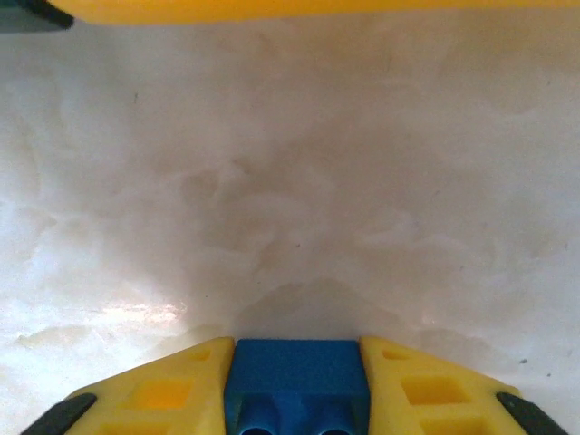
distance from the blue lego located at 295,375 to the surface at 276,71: 66 mm
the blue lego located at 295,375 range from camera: 78 mm
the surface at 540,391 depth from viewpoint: 96 mm
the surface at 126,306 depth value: 93 mm
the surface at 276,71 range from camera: 75 mm
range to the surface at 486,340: 92 mm
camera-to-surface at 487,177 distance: 80 mm
